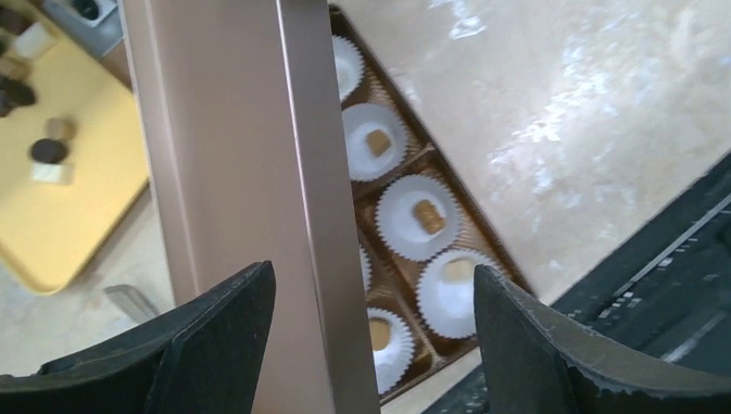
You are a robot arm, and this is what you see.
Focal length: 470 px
The spot at pixel (x=319, y=236) appears at a camera distance of 0.168 meters.
The Euclidean distance from the spot at pixel (x=648, y=325) to the spot at pixel (x=25, y=199) measures 0.628 meters.
Measured from the camera, the spot at pixel (x=541, y=364) is 0.079 meters away.
The z-distance from the camera to the spot at pixel (x=74, y=324) is 0.512 meters.
The spot at pixel (x=648, y=325) has a depth from the camera of 0.389 meters.
From where the picture was taken, the spot at pixel (x=171, y=201) is about 0.314 meters away.
The depth of the spot at pixel (x=25, y=199) is 0.516 meters.
Measured in 3D, the distance from the spot at pixel (x=74, y=324) to the spot at pixel (x=171, y=201) is 0.295 meters.
